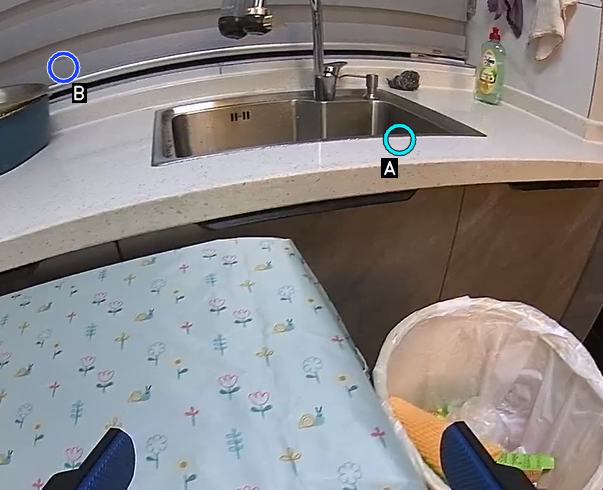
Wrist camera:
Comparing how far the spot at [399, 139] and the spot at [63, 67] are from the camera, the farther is the spot at [63, 67].
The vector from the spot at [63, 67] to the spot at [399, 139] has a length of 809 millimetres.
